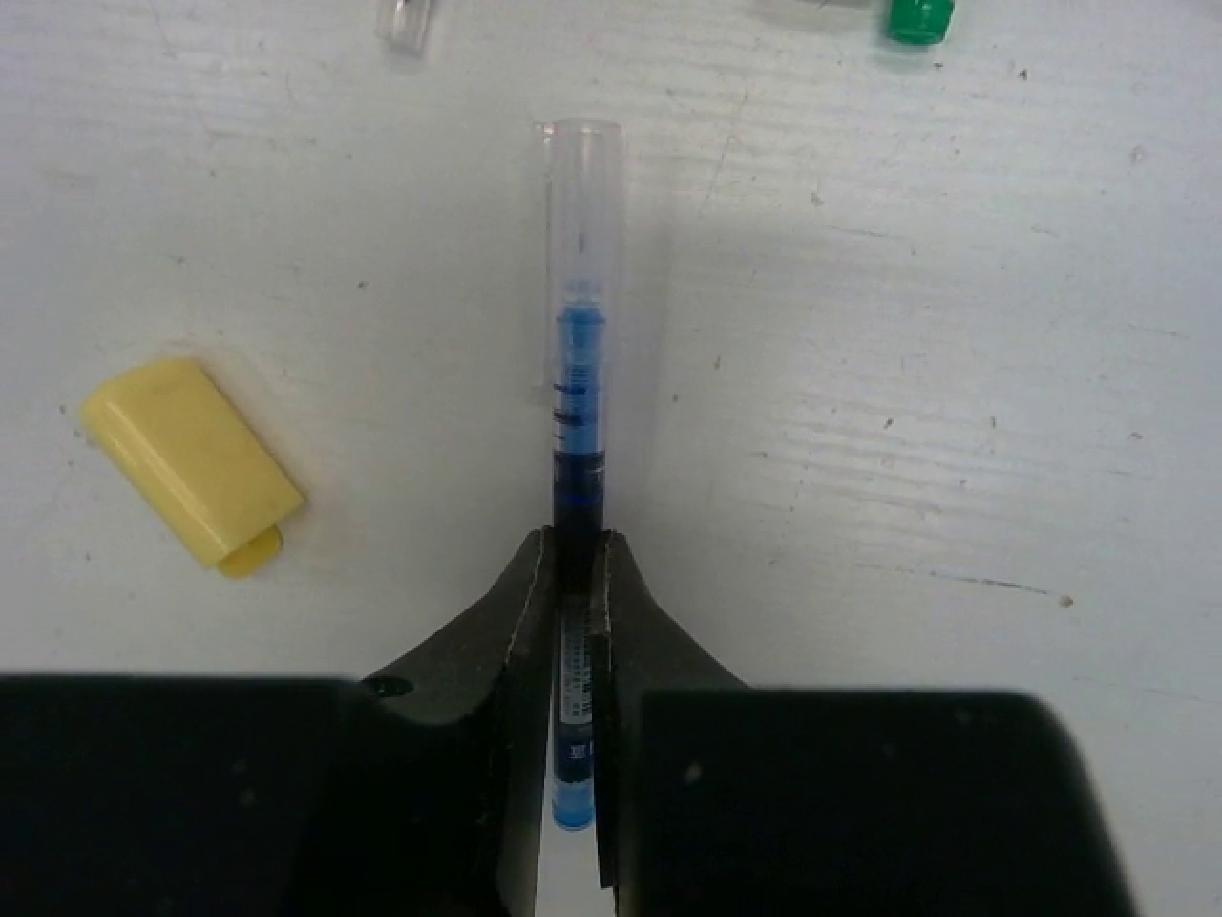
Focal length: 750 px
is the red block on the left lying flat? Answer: the block on the left is yellow, not red.
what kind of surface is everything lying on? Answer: it's a white surface with faint grain and some scuffs and specks.
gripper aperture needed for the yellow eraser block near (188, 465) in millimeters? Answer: 24
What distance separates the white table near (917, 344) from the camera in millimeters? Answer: 138
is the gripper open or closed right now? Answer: the gripper looks nearly closed, with its fingers right up against the pen.
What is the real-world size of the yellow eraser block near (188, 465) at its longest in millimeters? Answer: 46
